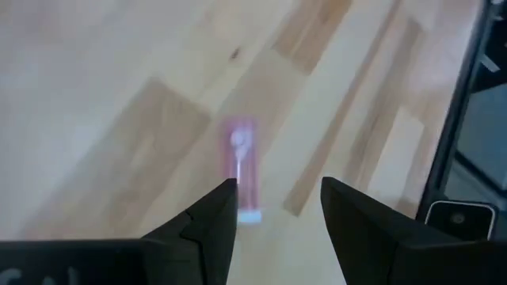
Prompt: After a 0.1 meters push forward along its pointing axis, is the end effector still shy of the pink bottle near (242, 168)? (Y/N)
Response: N

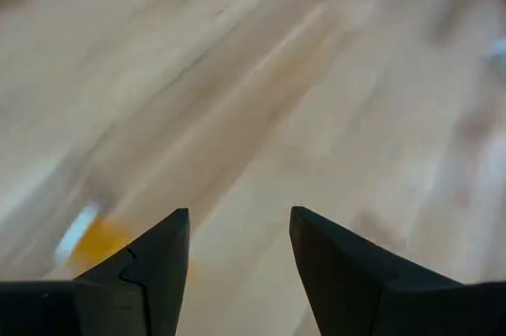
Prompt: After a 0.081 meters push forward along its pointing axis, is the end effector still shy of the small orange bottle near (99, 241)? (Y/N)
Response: N

